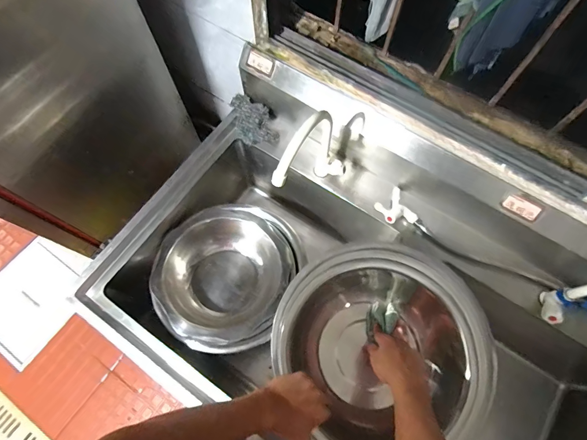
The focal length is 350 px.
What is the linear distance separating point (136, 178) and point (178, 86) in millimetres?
318

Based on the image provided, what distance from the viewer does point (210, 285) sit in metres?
0.951

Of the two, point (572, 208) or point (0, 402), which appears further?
point (0, 402)

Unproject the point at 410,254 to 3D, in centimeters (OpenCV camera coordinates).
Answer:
(23.0, 6.8, 68.6)

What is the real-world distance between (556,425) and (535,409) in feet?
0.165

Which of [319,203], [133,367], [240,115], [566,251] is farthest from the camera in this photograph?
[133,367]

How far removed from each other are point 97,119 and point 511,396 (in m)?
1.396

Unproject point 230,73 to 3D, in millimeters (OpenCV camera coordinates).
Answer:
(-185, -429, 1018)

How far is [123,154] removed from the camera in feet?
3.515

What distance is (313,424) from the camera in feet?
1.809

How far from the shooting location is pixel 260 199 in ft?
3.879

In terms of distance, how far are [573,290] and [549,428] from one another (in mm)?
462

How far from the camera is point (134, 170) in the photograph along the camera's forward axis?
1.094 meters

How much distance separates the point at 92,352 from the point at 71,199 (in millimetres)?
772

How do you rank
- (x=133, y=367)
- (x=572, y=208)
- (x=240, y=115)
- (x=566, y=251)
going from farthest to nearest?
(x=133, y=367) > (x=240, y=115) > (x=566, y=251) > (x=572, y=208)

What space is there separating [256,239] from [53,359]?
1.205 meters

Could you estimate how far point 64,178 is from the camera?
100.0cm

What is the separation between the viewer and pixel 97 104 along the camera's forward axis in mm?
976

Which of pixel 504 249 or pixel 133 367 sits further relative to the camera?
pixel 133 367

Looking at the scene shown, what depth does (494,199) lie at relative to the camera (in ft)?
2.316

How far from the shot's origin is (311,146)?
0.852m

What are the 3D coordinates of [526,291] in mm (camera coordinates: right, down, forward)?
(541, 165, 808)

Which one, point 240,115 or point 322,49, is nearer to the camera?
point 322,49
